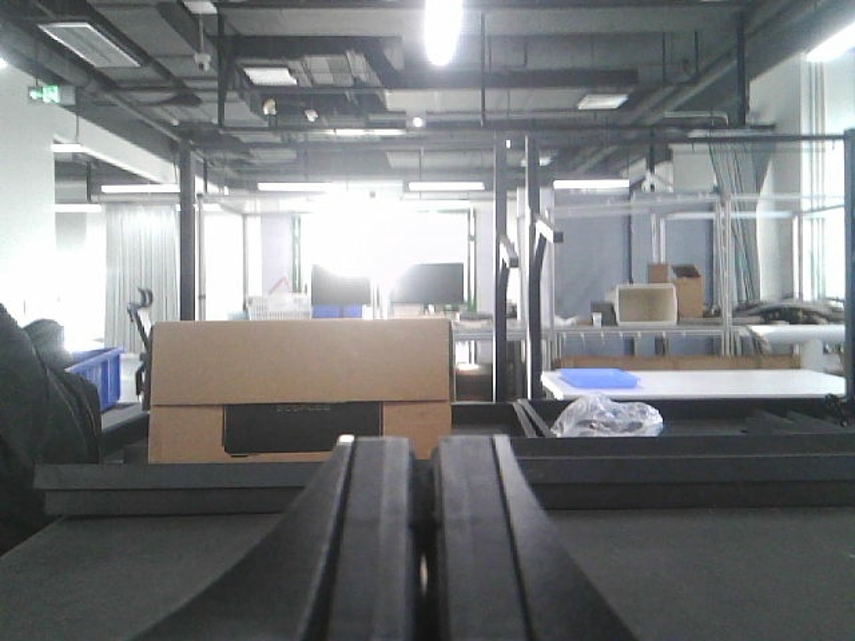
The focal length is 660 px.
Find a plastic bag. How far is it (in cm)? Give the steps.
Position in the image: (595, 414)
Endpoints: (560, 416), (659, 414)
Size in the image = sqrt((659 - 560)**2 + (416 - 414)**2) = 99 px
Actual size ~ 25.3 cm
Distance from the camera = focal length * actual size / size in the image = 660 * 25.3 / 99 = 168.7 cm
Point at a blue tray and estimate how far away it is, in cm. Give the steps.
Position in the image: (583, 377)
Endpoints: (561, 378), (637, 378)
Size in the image = 637 - 561 = 76 px
Actual size ~ 27.0 cm
Distance from the camera = focal length * actual size / size in the image = 660 * 27.0 / 76 = 234.5 cm
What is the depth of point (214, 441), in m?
1.05
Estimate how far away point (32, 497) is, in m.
1.12
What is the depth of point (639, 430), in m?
1.67
